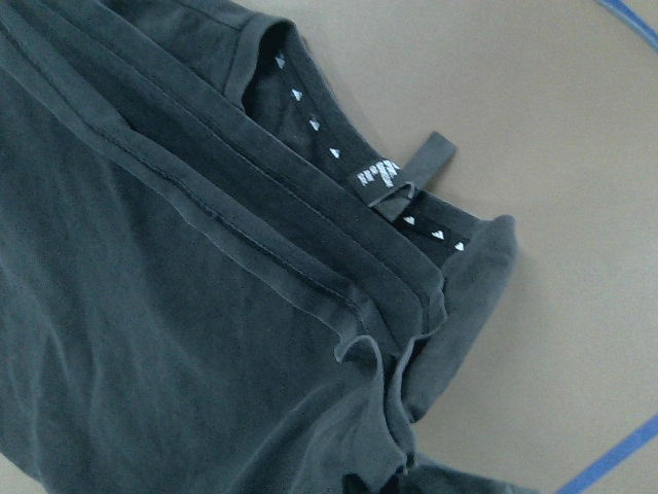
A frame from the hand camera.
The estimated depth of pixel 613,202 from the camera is 26 centimetres.
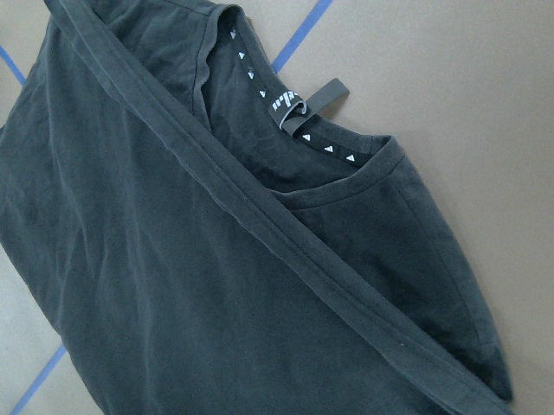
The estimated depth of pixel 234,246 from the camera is 33 centimetres.
